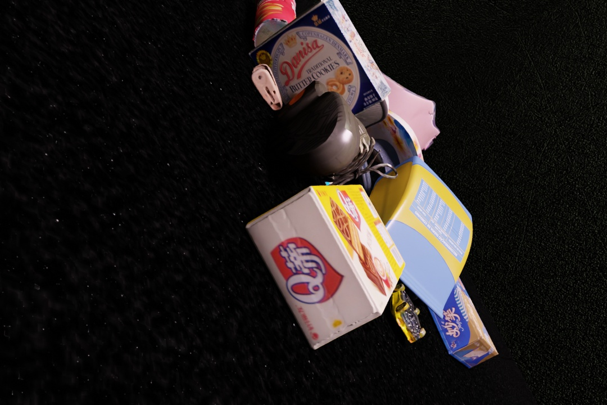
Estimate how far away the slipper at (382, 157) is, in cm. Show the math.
Edge pixels: (358, 181), (393, 146)
True span across the line of sight ~ 9.2 cm
Span in the image = sqrt((393 - 358)**2 + (181 - 146)**2) = 49 px
Focal length ~ 520 px
Distance = focal length * true span / span in the image = 520 * 9.2 / 49 = 97.6 cm
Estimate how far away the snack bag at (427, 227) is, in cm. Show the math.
Edge pixels: (376, 181), (456, 281)
True span across the line of sight ~ 19.4 cm
Span in the image = sqrt((456 - 376)**2 + (281 - 181)**2) = 128 px
Distance = focal length * true span / span in the image = 520 * 19.4 / 128 = 78.8 cm
